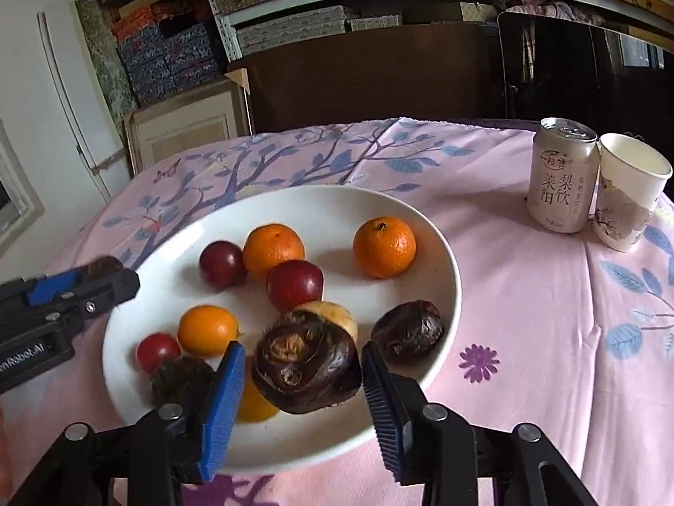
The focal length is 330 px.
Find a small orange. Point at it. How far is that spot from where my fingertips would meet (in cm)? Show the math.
Where the fingertips would meet: pixel (307, 357), depth ≈ 12.9 cm
Small orange: pixel (383, 243), depth ≈ 21.4 cm
Forward = object depth - fingertip depth = 21.4 - 12.9 = 8.5 cm
Right of the fingertips ≈ 5.1 cm
Down from the fingertips ≈ -5.2 cm
Distance = √(forward² + right² + down²) = √(8.5² + 5.1² + (-5.2)²) = 11.2 cm
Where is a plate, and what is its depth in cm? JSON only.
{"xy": [327, 215], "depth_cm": 29.5}
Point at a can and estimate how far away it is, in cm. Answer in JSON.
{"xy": [564, 167], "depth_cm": 18.8}
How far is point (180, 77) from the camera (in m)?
1.173
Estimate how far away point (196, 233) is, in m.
0.305
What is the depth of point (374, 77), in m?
0.903
